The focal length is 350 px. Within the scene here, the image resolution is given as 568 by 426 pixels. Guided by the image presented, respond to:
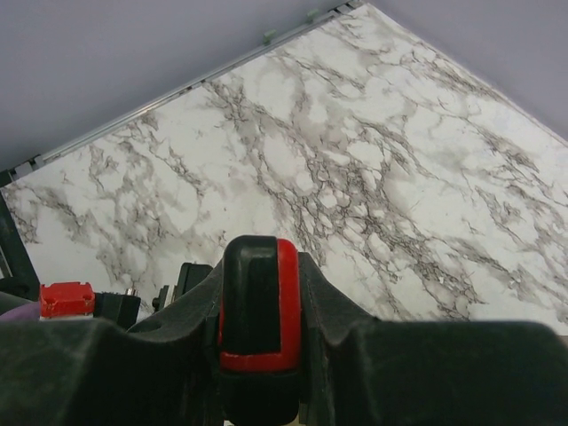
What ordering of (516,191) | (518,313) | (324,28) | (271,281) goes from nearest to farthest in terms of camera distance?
(271,281)
(518,313)
(516,191)
(324,28)

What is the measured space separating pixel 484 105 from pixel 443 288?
323 mm

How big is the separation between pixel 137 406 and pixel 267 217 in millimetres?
420

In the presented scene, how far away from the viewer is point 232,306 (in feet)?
0.267

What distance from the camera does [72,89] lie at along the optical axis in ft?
1.662

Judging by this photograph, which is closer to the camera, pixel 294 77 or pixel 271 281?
pixel 271 281

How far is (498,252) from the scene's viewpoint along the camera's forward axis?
439mm

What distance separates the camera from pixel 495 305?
40.9 cm

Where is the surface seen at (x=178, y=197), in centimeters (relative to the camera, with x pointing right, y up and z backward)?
(-14.8, 2.5, -47.7)

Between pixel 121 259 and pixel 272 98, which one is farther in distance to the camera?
pixel 272 98

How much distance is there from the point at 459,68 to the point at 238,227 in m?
0.466

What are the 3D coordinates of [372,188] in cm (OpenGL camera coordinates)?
(11.8, 3.7, -48.2)

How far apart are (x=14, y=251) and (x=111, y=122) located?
238 mm

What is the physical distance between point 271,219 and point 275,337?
1.257 feet

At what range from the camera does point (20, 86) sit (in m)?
0.463

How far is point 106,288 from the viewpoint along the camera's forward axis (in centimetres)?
42.1

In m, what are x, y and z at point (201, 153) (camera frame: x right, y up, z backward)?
(-0.124, 0.090, -0.510)

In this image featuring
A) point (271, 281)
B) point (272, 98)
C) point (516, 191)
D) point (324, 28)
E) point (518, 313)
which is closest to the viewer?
point (271, 281)

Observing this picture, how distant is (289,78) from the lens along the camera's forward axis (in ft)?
1.896

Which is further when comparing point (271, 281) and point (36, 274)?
point (36, 274)

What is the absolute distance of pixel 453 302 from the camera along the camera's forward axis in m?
0.411

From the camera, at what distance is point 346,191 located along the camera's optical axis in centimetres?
48.0

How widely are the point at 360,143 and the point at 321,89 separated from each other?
123mm
